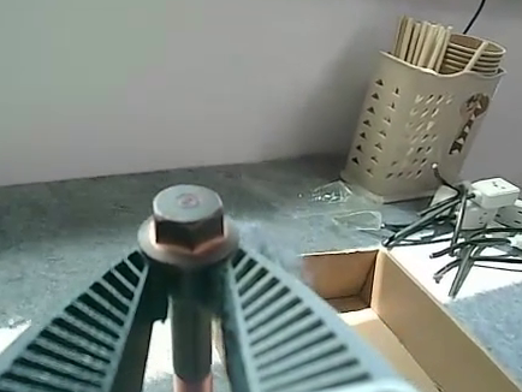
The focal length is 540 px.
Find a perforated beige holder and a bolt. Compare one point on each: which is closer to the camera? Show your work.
Perforated beige holder: at (422, 114), depth ≈ 59.1 cm
Bolt: at (200, 221), depth ≈ 11.3 cm
Depths: 11.3 < 59.1
Closer to the camera: bolt
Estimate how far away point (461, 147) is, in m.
0.651
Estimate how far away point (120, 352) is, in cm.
9.1
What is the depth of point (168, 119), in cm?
56.1
